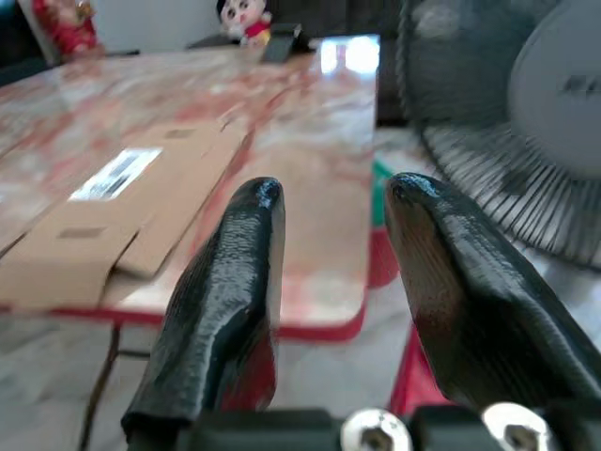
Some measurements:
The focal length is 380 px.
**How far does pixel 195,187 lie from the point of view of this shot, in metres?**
Approx. 0.345 metres

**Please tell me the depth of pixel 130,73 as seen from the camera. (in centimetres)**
Approx. 82.1 centimetres

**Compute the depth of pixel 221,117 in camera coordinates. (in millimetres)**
Approx. 514 millimetres

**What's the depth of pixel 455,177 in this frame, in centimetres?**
Approx. 34.5 centimetres

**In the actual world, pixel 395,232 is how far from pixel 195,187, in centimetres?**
Approx. 27.9 centimetres

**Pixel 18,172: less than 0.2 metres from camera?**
No

